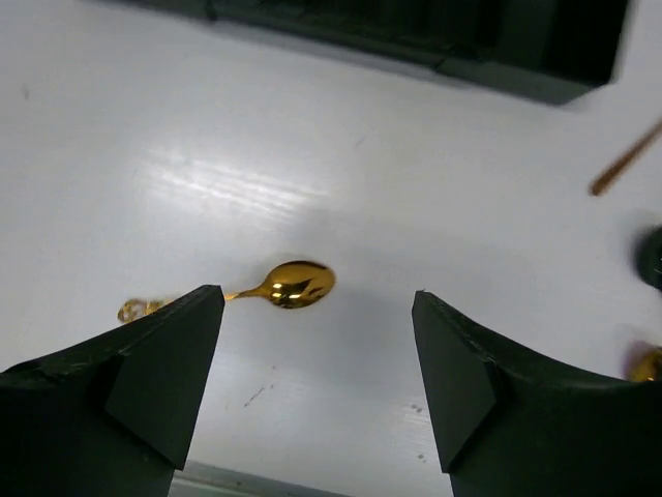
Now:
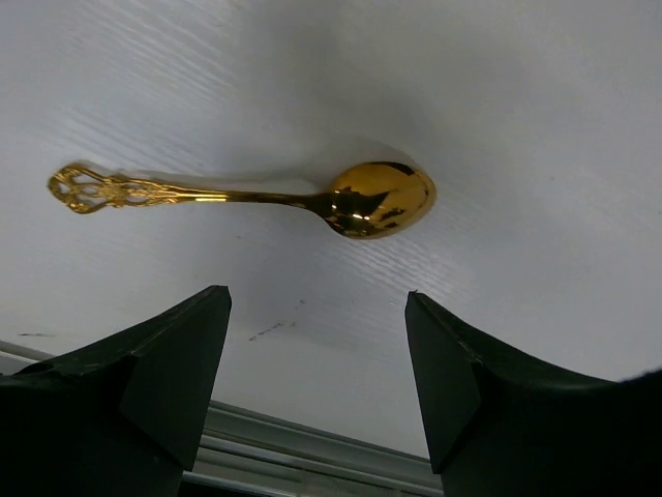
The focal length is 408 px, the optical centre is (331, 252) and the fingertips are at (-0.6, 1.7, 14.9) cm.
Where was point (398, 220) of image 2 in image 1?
[320, 293]
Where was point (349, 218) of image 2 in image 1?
[289, 299]
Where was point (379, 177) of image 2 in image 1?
[301, 271]
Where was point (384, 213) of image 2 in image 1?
[310, 290]
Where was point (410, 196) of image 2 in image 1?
[324, 280]
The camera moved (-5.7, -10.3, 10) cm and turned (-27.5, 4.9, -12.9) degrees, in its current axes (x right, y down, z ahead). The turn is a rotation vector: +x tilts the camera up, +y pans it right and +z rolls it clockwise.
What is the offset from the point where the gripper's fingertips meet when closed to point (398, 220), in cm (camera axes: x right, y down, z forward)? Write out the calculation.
In image 1: (320, 293)
Lens distortion: small
With the camera's turn undone = (320, 293) rotated by (27.5, -4.9, 12.9) degrees = (296, 82)
Parallax in y = 82 - 220 = -138 px
Pixels from centre = 82 - 252 = -170 px
Depth = (focal length * move down - pixels from centre * move ahead) / parallax = (408 * (-10.3) - (-170) * 10) / (-138) = (-4202.4 - (-1700)) / (-138) = -2502.4 / (-138) = 18.1 cm
Right of the camera = (x - centre x) * depth / focal length = (398 - 331) * 18.1 / 408 = 3.0 cm
Down from the camera = (y - centre y) * depth / focal length = (220 - 252) * 18.1 / 408 = -1.4 cm
Offset = (right, down, depth) - fingertips = (3.0, -1.4, 18.1) - (-0.6, 1.7, 14.9) = (3.6, -3.1, 3.2) cm
Would the fingertips close on that exact spot? no
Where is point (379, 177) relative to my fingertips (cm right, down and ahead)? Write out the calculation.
In image 1: (301, 271)
Lens distortion: small
With the camera's turn undone = (301, 271) rotated by (27.5, -4.9, 12.9) degrees = (280, 51)
Parallax in y = 51 - 177 = -126 px
Pixels from centre = 51 - 252 = -201 px
Depth = (focal length * move down - pixels from centre * move ahead) / parallax = (408 * (-10.3) - (-201) * 10) / (-126) = (-4202.4 - (-2010)) / (-126) = -2192.4 / (-126) = 17.4 cm
Right of the camera = (x - centre x) * depth / focal length = (379 - 331) * 17.4 / 408 = 2.0 cm
Down from the camera = (y - centre y) * depth / focal length = (177 - 252) * 17.4 / 408 = -3.2 cm
Offset = (right, down, depth) - fingertips = (2.0, -3.2, 17.4) - (-0.6, 1.7, 14.9) = (2.6, -4.9, 2.5) cm
Would the fingertips close on that exact spot? no
